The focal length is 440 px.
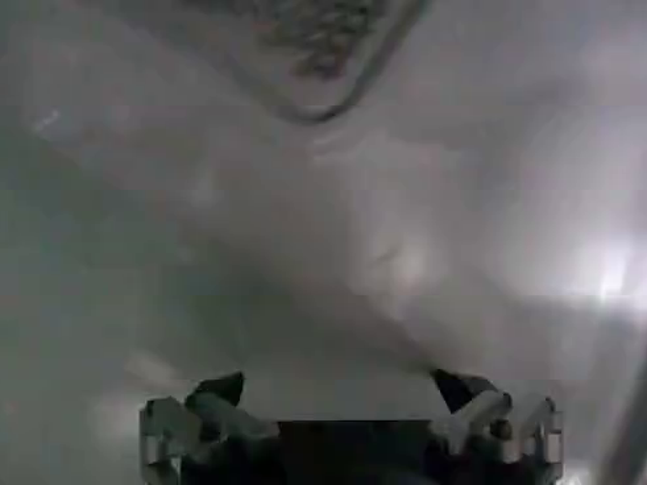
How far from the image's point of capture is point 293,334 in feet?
0.592

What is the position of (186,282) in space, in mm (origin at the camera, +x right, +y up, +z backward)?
(-53, -16, -168)

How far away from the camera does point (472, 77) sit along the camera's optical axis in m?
0.186

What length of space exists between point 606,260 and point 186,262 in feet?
0.633

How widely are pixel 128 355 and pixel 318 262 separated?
0.082 metres

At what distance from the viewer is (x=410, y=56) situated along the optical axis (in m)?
0.179

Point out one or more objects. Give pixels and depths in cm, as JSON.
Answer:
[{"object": "smooth grey drum wall", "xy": [88, 236], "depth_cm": 15.7}]

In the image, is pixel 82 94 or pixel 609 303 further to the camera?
pixel 609 303

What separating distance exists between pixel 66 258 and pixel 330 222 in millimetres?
100

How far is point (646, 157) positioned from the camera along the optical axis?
207mm

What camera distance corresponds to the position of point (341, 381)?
7.40 inches

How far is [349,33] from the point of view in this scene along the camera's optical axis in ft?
0.567

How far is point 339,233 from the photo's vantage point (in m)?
0.181

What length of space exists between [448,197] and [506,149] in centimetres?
3.4

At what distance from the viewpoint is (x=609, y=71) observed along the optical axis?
0.198m

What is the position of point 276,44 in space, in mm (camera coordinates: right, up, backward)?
(-18, 76, -166)
